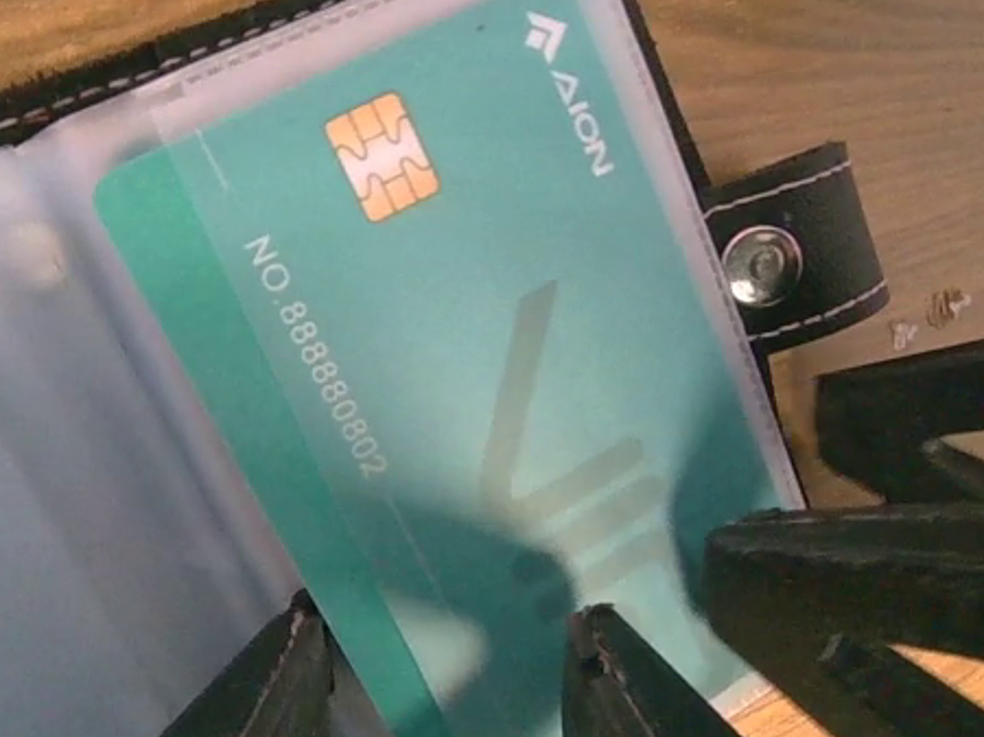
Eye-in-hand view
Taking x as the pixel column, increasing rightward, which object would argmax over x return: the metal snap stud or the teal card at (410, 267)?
the metal snap stud
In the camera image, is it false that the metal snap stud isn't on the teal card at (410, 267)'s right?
yes
